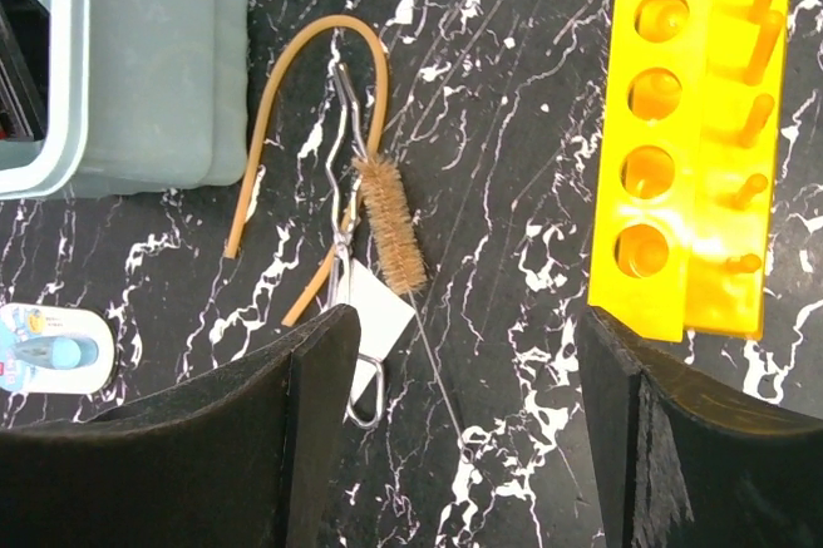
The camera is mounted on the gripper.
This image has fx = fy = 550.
Which direction in the camera image, right or left, would you advise sending the gripper so it ends up farther from the amber rubber tube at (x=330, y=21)?
A) right B) left
Answer: A
Would a sideways shift to the camera's right take the gripper toward or away from the amber rubber tube?
A) away from B) toward
Answer: A
